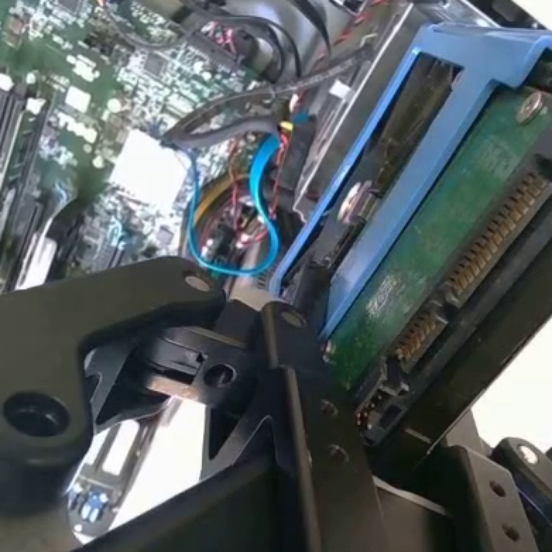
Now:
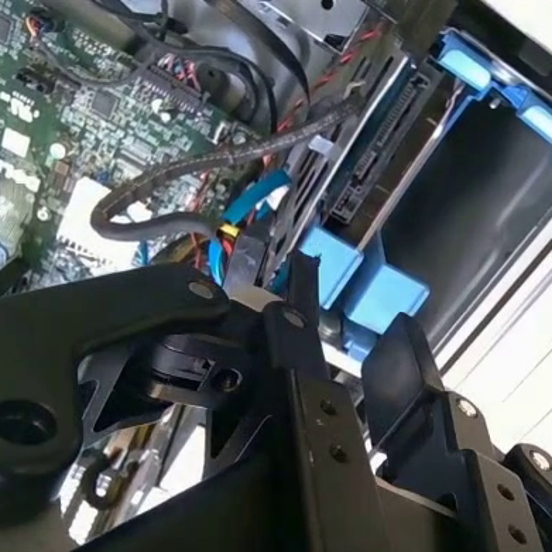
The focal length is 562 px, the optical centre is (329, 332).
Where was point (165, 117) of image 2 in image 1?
[206, 76]
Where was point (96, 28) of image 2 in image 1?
[150, 1]
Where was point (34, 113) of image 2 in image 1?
[95, 73]
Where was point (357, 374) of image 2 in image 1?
hidden
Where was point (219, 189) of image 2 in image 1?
[249, 140]
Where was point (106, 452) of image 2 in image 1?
hidden
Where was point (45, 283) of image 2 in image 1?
[96, 224]
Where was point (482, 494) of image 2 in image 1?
on the gripper
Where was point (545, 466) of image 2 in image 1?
on the gripper
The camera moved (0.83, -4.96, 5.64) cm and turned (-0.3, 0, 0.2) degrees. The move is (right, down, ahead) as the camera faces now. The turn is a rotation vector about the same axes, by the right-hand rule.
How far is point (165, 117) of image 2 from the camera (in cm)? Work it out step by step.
In image 1: (206, 76)
Lens distortion: small
With the camera's turn undone = (206, 76) rotated by (0.3, 0, -0.2) degrees = (205, 73)
Shift in y = 73 - 117 = -44 px
Pixels from centre = 73 - 332 = -259 px
Depth = (focal length * move down - pixels from centre * move ahead) / shift = (562 * (-4.96) - (-259) * 5.64) / (-44) = (-2787.52 - (-1460.76)) / (-44) = -1326.76 / (-44) = 30.2 cm
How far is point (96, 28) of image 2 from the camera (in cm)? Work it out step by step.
In image 1: (150, 1)
Lens distortion: small
With the camera's turn undone = (150, 1) rotated by (0.3, 0, -0.2) degrees = (148, -2)
Shift in x = 148 - 96 = 52 px
Pixels from centre = 148 - 329 = -181 px
Depth = (focal length * move right - pixels from centre * move ahead) / shift = (562 * 0.83 - (-181) * 5.64) / 52 = (466.46 - (-1020.84)) / 52 = 1487.3 / 52 = 28.6 cm
